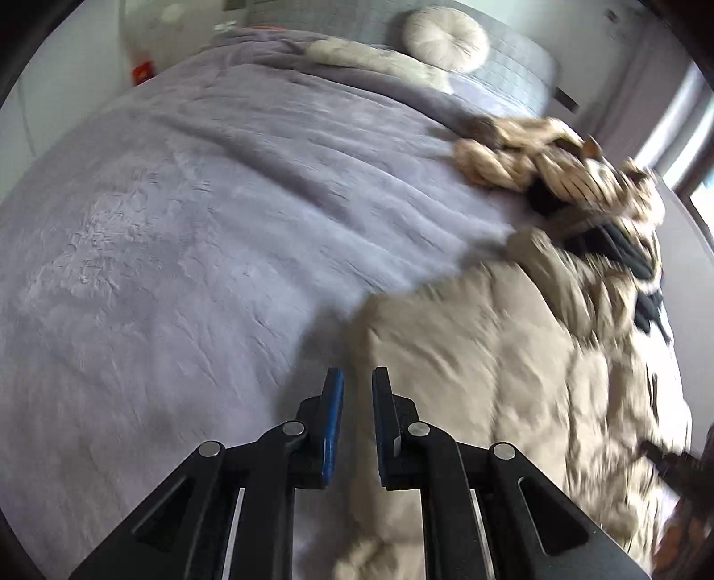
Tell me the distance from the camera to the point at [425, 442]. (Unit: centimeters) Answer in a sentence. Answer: The z-distance from the camera to the point at [425, 442] is 6.7cm.
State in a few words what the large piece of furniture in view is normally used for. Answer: Sleeping on
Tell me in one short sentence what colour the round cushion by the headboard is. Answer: The round cushion is cream.
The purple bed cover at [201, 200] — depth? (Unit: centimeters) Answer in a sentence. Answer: The depth at the purple bed cover at [201, 200] is 26.7cm.
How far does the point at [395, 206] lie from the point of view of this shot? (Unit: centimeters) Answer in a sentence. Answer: The camera sees the point at [395, 206] at a depth of 32.5cm.
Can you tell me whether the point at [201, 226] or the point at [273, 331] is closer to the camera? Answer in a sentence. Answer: Weighing the point at [201, 226] against the point at [273, 331] for camera distance, the nearer is the point at [273, 331].
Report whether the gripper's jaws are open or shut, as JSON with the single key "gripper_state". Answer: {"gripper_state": "open"}
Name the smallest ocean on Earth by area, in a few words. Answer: The Arctic Ocean
